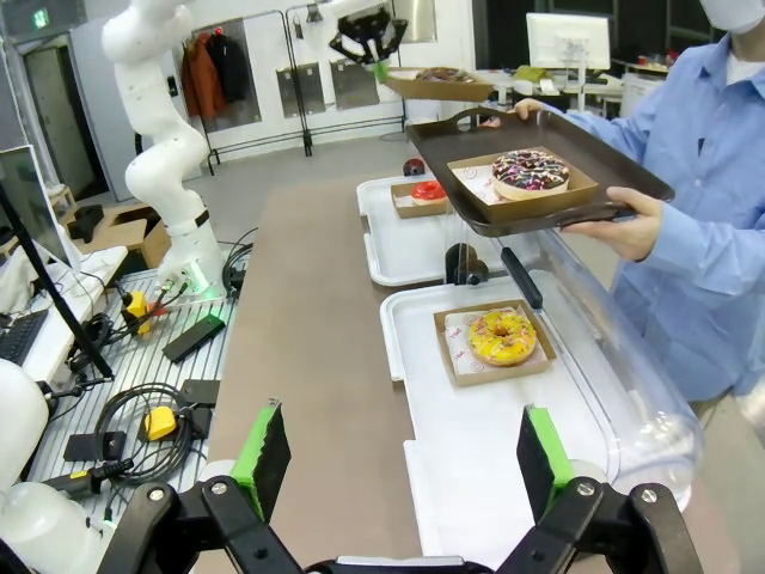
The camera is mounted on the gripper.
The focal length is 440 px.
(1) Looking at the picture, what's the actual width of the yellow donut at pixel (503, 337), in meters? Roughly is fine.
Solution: 0.09 meters
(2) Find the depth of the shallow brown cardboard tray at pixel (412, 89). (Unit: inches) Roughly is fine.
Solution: 22 inches
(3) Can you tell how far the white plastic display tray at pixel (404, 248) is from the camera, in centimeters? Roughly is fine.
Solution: 84 centimeters
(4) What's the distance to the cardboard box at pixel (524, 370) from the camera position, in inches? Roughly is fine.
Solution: 22 inches
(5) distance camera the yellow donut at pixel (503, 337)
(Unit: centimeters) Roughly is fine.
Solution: 58 centimeters
